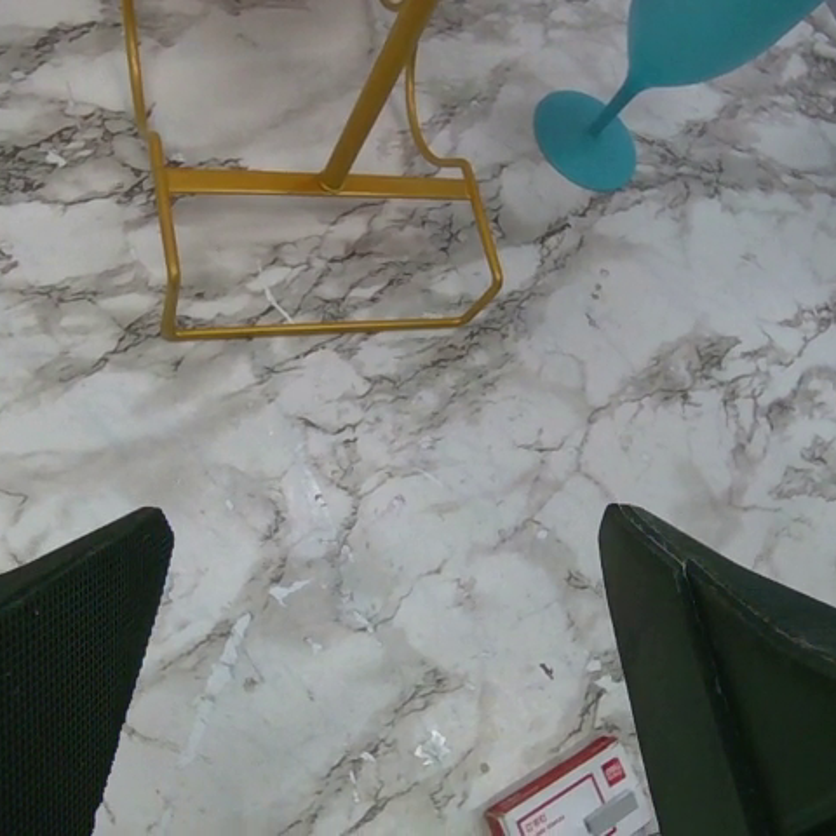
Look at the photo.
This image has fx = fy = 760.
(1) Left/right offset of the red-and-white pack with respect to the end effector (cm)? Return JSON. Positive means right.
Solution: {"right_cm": 7.6}
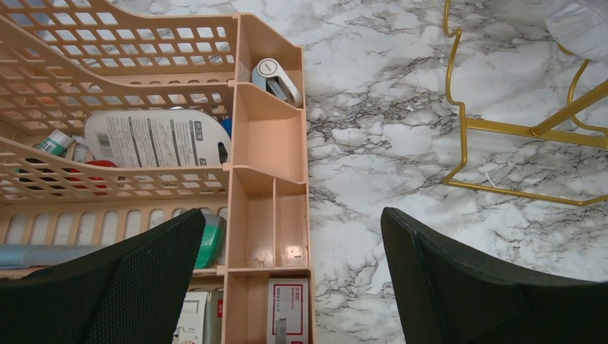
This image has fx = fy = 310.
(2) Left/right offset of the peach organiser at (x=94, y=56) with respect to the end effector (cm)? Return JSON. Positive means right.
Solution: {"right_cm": -22.8}
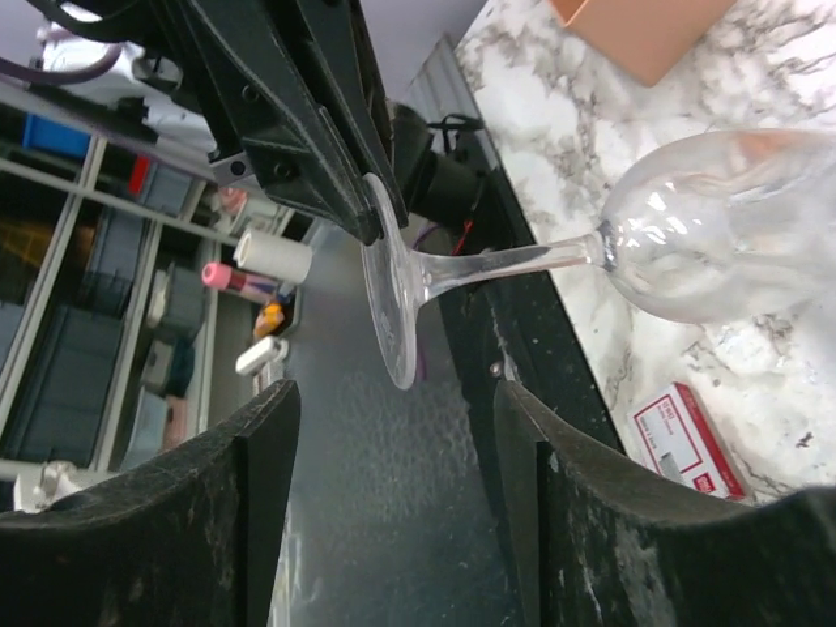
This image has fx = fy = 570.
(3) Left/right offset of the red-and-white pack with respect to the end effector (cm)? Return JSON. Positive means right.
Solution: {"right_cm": 14.7}
